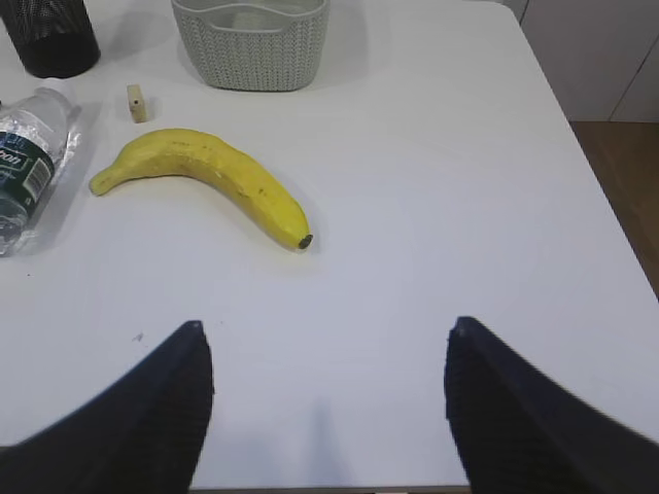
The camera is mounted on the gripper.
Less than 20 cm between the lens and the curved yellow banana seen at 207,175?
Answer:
No
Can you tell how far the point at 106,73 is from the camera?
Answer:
It's about 54.5 cm away.
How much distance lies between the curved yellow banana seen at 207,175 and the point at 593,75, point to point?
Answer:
It comes to 145.0 cm.
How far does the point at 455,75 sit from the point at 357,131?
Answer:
Straight line: 15.0 cm.
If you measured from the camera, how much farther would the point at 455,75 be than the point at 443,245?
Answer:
Something like 15.3 cm.
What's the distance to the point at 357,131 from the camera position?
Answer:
50.1 cm or so.
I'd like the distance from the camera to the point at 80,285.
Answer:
Somewhere near 37.8 cm.
